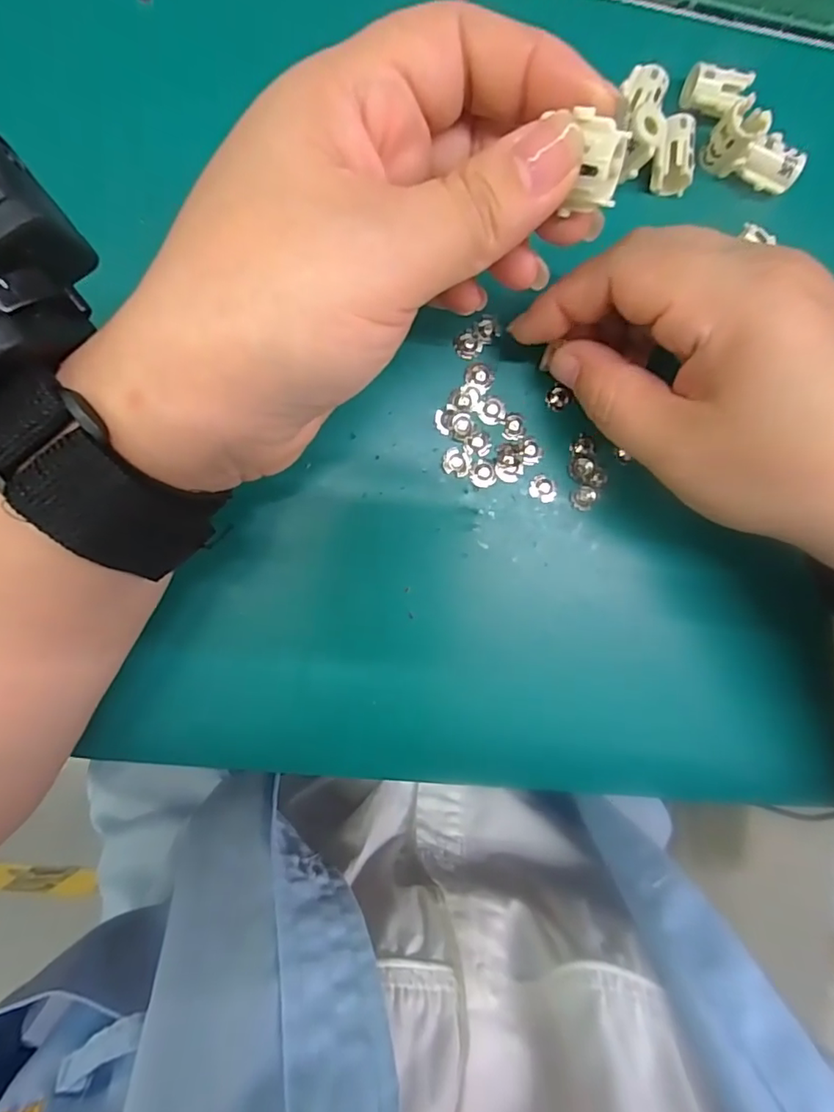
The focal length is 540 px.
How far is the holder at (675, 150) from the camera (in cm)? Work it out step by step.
Edge pixels: (680, 112), (668, 197)
Actual span ~ 3.2 cm
Apparent span = sqrt((680 - 668)**2 + (197 - 112)**2) = 86 px
Depth = focal length * actual span / apparent span = 540 * 3.2 / 86 = 20.1 cm
